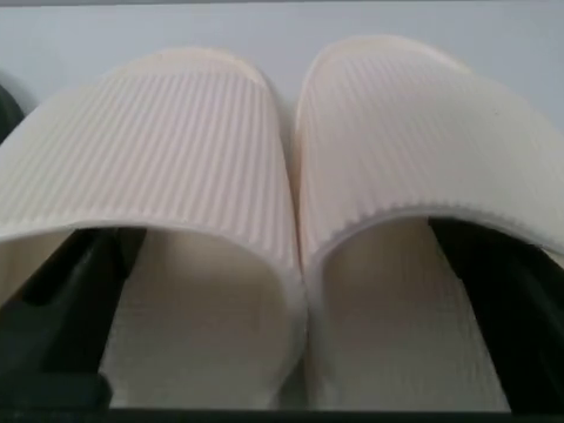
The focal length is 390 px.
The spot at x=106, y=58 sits 20cm from the camera.
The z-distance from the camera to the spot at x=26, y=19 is 20cm.
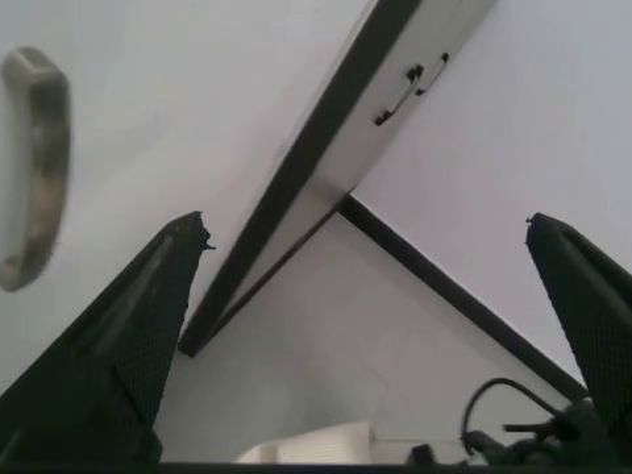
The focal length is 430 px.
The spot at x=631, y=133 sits 73cm from the camera.
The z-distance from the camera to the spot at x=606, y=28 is 67cm.
